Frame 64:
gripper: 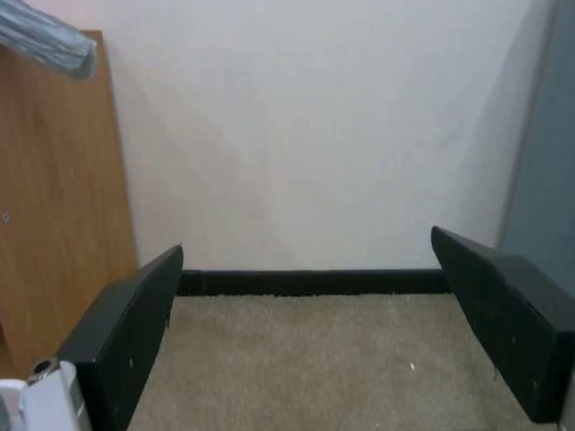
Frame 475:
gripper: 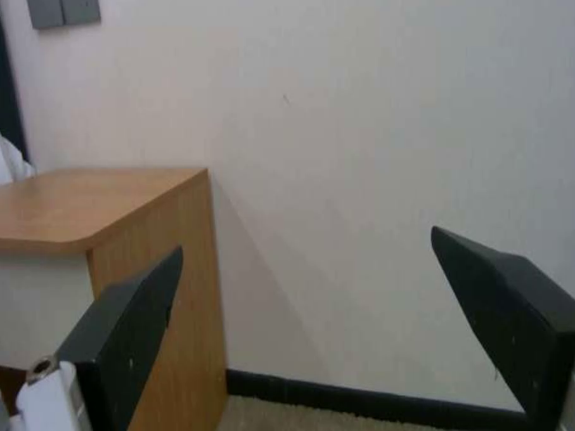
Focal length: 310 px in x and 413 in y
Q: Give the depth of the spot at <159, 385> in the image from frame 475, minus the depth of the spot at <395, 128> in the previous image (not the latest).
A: -5.3 inches
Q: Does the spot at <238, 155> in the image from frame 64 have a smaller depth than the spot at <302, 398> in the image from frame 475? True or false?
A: true
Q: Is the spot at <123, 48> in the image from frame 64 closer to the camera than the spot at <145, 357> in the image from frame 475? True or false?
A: false
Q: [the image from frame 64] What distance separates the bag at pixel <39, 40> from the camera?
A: 12.9 inches
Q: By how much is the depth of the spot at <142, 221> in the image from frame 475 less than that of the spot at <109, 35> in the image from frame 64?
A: 4.4 inches
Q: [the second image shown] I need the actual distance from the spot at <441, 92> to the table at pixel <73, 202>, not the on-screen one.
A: 24.7 inches
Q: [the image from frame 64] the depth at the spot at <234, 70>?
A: 23.4 inches
